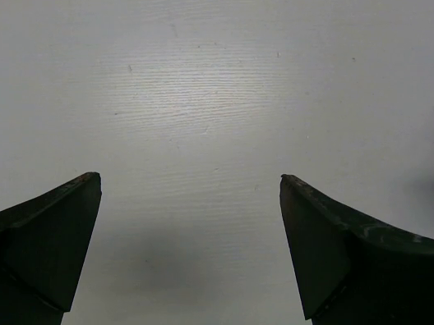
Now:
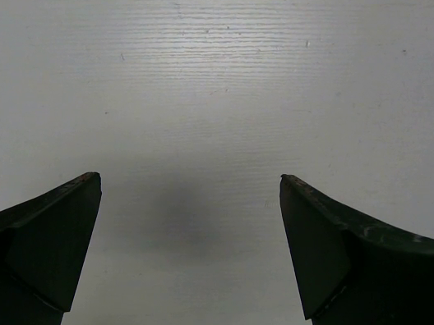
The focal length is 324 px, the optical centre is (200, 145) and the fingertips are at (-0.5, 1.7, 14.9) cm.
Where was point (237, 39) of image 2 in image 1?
[222, 52]
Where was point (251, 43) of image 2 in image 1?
[234, 55]
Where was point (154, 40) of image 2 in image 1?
[157, 54]
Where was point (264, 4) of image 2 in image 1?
[242, 25]
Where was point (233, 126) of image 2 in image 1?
[224, 122]
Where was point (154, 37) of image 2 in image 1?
[156, 51]
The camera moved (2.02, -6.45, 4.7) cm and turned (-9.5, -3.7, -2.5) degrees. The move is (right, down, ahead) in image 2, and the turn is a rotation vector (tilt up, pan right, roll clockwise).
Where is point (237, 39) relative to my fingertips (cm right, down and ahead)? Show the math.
Same point in image 1: (222, 52)
Lens distortion: small
Without the rotation = (222, 52) rotated by (9.5, 3.7, 2.5) degrees = (251, -9)
Shift in y = -9 - 39 = -48 px
Pixels from centre = -9 - 145 = -154 px
Depth = (focal length * move down - pixels from centre * move ahead) / shift = (324 * (-6.45) - (-154) * 4.7) / (-48) = (-2089.8 - (-723.8)) / (-48) = -1366 / (-48) = 28.5 cm
Right of the camera = (x - centre x) * depth / focal length = (237 - 200) * 28.5 / 324 = 3.3 cm
Down from the camera = (y - centre y) * depth / focal length = (39 - 145) * 28.5 / 324 = -9.3 cm
Offset = (right, down, depth) - fingertips = (3.3, -9.3, 28.5) - (-0.5, 1.7, 14.9) = (3.8, -11.0, 13.6) cm
Between the fingers? no
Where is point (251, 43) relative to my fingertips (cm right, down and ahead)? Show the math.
Same point in image 1: (234, 55)
Lens distortion: small
Without the rotation = (234, 55) rotated by (9.5, 3.7, 2.5) degrees = (264, -5)
Shift in y = -5 - 43 = -48 px
Pixels from centre = -5 - 145 = -150 px
Depth = (focal length * move down - pixels from centre * move ahead) / shift = (324 * (-6.45) - (-150) * 4.7) / (-48) = (-2089.8 - (-705)) / (-48) = -1384.8 / (-48) = 28.8 cm
Right of the camera = (x - centre x) * depth / focal length = (251 - 200) * 28.8 / 324 = 4.5 cm
Down from the camera = (y - centre y) * depth / focal length = (43 - 145) * 28.8 / 324 = -9.1 cm
Offset = (right, down, depth) - fingertips = (4.5, -9.1, 28.8) - (-0.5, 1.7, 14.9) = (5.0, -10.8, 13.9) cm
Between the fingers? no
